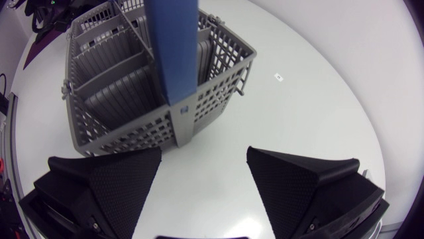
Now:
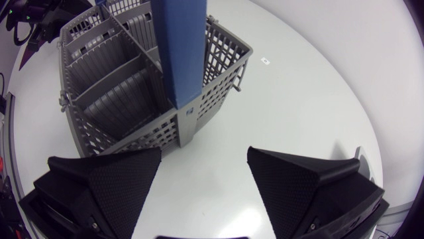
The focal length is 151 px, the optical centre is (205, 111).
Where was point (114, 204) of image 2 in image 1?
on the gripper
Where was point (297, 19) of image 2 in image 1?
[310, 30]
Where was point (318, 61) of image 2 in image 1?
[330, 76]
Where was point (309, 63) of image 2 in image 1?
[322, 78]
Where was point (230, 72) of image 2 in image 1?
moved
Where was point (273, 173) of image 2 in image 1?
on the gripper
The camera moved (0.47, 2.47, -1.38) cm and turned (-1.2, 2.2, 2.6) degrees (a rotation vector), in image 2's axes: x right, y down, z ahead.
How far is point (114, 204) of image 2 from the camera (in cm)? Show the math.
Match in image 1: it moves with the camera, so can't triangulate
Depth ~ 4.7 cm
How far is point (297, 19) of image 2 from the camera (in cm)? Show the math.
Match in image 1: (310, 30)
Lens distortion: too large to triangulate
Depth ~ 36.8 cm
